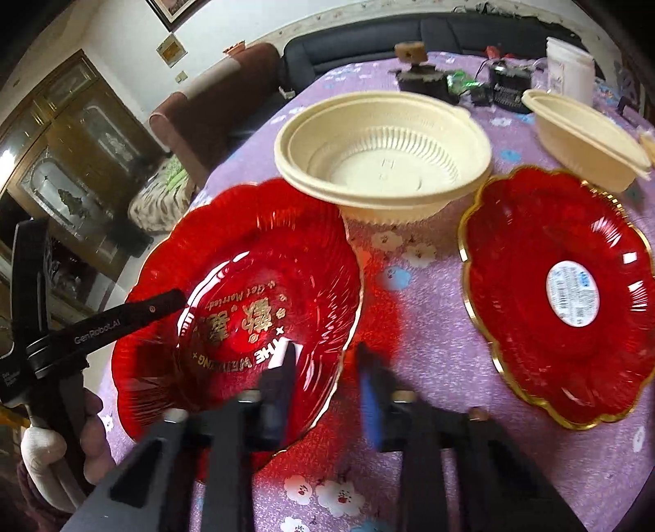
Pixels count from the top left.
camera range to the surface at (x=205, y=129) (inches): 38
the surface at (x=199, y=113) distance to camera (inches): 35
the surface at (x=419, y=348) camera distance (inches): 5
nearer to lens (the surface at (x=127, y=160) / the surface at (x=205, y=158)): surface at (x=205, y=158)
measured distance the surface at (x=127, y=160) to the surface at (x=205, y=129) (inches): 84
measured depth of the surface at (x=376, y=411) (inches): 3
